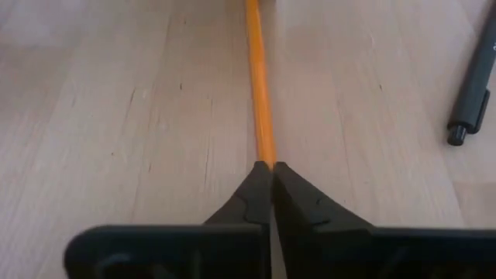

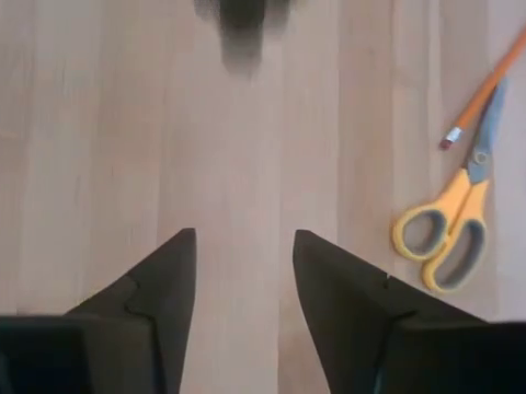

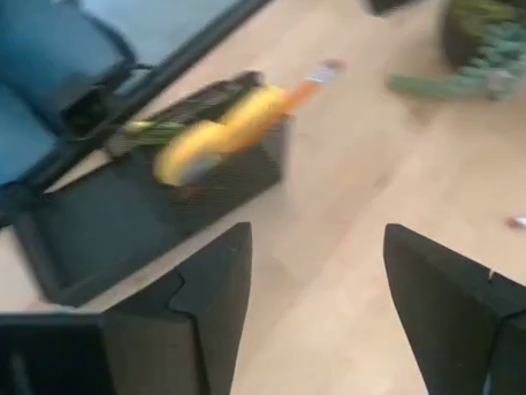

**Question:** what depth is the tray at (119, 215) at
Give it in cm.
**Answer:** ~32.5 centimetres

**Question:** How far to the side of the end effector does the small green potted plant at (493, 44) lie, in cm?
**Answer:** right 18.9 centimetres

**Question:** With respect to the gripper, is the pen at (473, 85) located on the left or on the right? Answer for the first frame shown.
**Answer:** right

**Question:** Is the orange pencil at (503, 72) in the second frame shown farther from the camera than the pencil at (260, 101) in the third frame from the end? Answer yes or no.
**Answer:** yes

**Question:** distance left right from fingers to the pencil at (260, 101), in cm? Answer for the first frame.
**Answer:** left 0.5 centimetres

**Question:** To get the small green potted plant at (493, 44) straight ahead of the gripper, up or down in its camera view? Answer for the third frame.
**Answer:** up

